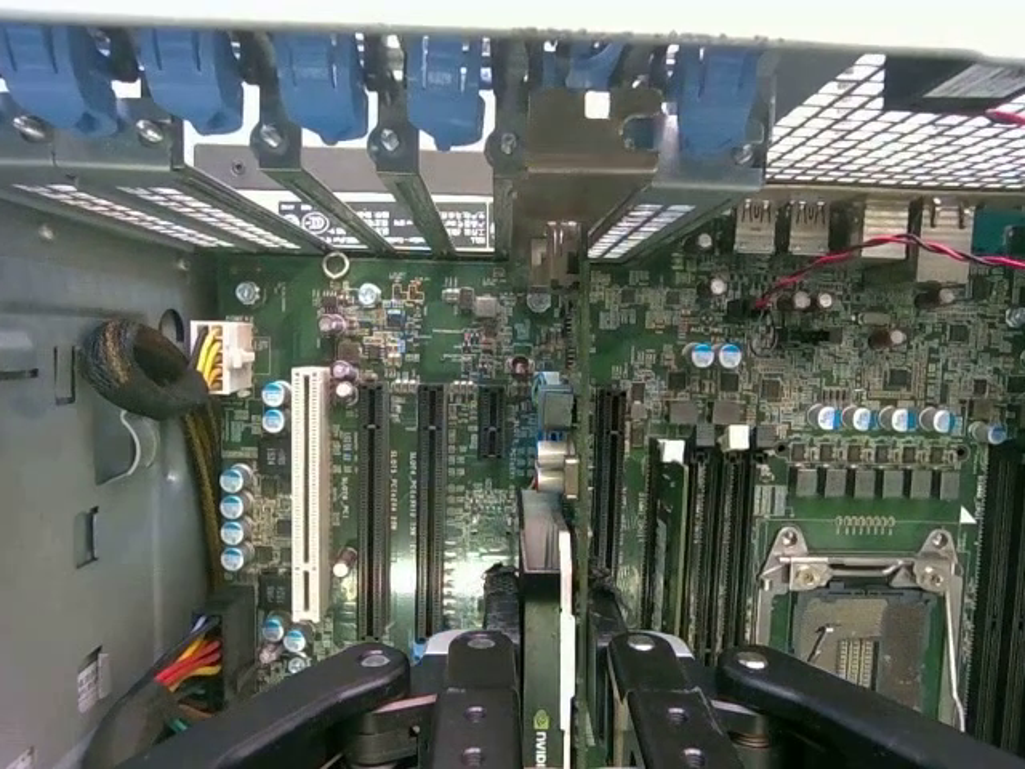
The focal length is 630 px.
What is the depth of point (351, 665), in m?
0.098
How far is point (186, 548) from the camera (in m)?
0.211
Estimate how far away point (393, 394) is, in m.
0.220
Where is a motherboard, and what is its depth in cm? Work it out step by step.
Location: (785, 452)
Edges: (225, 434), (989, 478)
Size in the image = √((989 − 225)² + (478 − 434)²) = 765 px
Physical size ≈ 27.4 cm
Distance = focal length × physical size ÷ size in the image = 630 × 27.4 ÷ 765 = 22.6 cm
